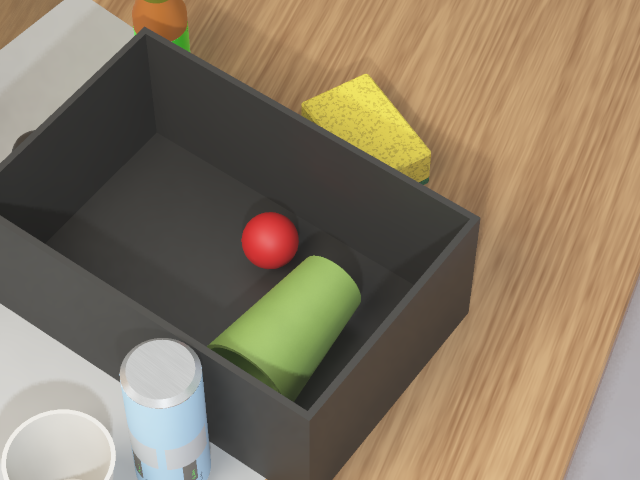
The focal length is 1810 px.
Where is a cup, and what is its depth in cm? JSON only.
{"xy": [291, 326], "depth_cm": 125.9}
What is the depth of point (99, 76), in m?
1.325
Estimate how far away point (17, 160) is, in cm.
128.6
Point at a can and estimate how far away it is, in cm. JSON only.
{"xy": [166, 411], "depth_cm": 115.5}
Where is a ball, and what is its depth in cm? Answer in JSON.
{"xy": [270, 240], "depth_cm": 133.6}
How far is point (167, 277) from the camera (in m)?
1.363
